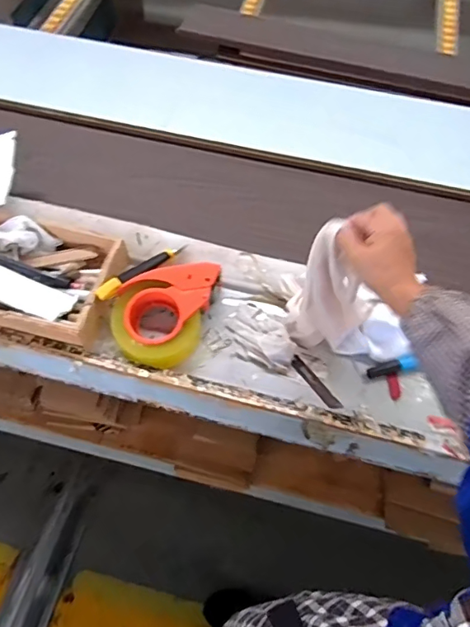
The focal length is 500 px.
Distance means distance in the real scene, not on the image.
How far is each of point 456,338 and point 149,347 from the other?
37.9 centimetres

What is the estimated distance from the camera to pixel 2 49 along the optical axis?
100.5 cm

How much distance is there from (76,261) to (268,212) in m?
0.336

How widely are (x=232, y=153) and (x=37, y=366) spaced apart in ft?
1.577

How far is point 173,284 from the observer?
68.6 centimetres

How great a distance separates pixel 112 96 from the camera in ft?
3.244

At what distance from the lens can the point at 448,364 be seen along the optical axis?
1.484 feet

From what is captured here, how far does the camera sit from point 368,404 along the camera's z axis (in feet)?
2.237

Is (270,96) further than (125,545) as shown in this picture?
No

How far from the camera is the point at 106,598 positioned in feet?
4.018

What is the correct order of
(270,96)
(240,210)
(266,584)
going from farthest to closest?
1. (266,584)
2. (270,96)
3. (240,210)

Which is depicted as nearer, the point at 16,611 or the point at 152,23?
the point at 16,611

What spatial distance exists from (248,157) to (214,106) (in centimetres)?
20.1

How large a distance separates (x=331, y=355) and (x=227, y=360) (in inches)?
5.74

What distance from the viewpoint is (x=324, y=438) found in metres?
0.687

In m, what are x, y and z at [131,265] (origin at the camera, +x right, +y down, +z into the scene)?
(-0.160, -0.075, 0.765)

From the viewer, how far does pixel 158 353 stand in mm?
664

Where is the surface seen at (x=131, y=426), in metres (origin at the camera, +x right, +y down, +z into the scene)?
(-0.238, 0.259, 1.145)

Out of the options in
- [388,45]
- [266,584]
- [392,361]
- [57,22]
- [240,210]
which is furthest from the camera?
[388,45]

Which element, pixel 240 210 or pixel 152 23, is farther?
pixel 152 23

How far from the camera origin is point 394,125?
948mm

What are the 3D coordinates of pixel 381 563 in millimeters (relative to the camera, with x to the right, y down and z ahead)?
(357, 608, 1248)

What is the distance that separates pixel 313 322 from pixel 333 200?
28.2cm
